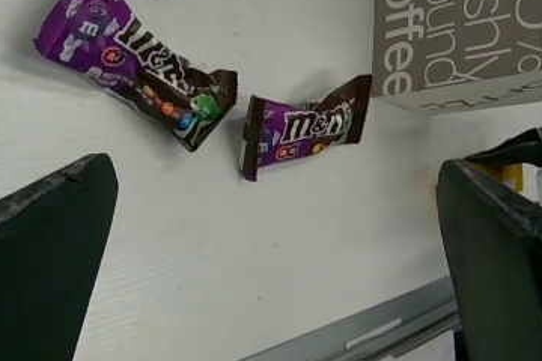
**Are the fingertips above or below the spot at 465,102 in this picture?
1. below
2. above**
1

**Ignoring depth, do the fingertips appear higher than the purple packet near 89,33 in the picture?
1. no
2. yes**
1

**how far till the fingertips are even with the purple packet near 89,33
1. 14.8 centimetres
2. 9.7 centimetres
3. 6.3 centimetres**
1

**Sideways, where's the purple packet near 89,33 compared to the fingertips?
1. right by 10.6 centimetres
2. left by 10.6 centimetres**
2

